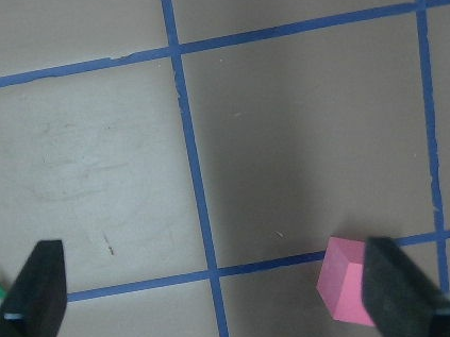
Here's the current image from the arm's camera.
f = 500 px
Input: In gripper-forward terms, how far away is the pink cube from the tips? Answer in a sentence.
Output: Along the gripper's pointing direction, the pink cube lies ahead of the fingertips by 27.8 centimeters.
Input: Give the up/down error between the gripper's forward axis and the pink cube, measured in the wrist camera view. Answer in a sentence.
Output: In the eye-in-hand camera, the up/down gap between the gripper's aim and the pink cube is 16.3 centimeters down.
Input: sideways move needed to align with the pink cube? Answer in a sentence.
Output: The lateral offset of the pink cube from the gripper fingertips is 13.4 centimeters to the right.
